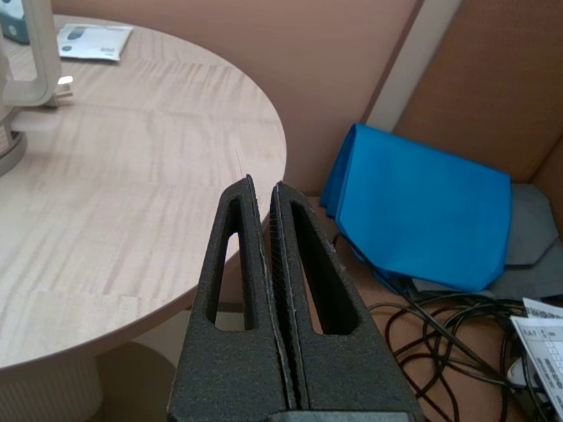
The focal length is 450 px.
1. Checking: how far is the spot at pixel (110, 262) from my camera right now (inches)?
13.2 in
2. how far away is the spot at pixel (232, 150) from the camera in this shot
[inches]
18.5 in
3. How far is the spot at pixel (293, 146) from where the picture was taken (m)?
0.906 m
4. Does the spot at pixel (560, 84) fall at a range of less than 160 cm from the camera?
yes
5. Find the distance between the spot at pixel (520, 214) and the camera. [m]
0.852 m
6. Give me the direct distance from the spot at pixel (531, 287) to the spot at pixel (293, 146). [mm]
492 mm
